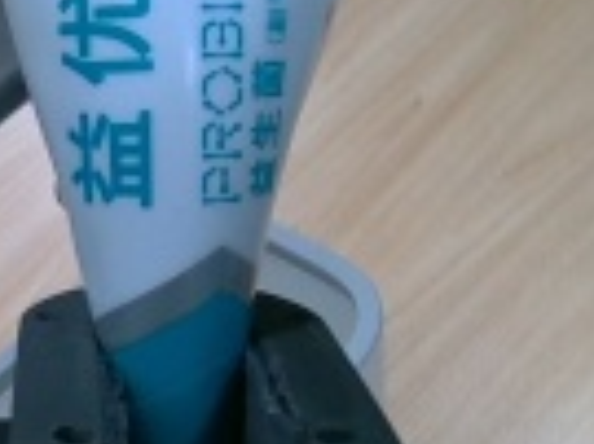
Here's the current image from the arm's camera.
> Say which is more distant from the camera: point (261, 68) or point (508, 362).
Of point (261, 68) and point (508, 362), the more distant from the viewpoint is point (508, 362).
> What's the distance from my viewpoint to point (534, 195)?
Point (534, 195) is at a depth of 41.5 cm.
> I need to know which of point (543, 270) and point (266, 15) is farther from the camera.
When point (543, 270) and point (266, 15) are compared by camera distance, the farther is point (543, 270).
